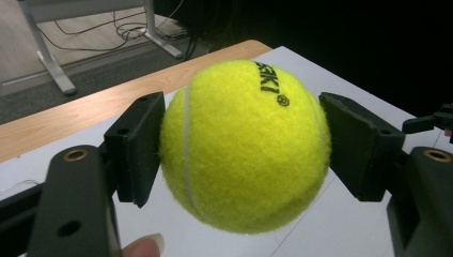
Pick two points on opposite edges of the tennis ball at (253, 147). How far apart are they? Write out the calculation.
Real size ≈ 6.6 cm
Opposite edges: (160, 136), (328, 157)
Apparent size = √((328 - 160)² + (157 - 136)²) = 169 px
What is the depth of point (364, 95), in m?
0.52
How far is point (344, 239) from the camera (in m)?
0.28
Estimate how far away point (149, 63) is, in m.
1.72
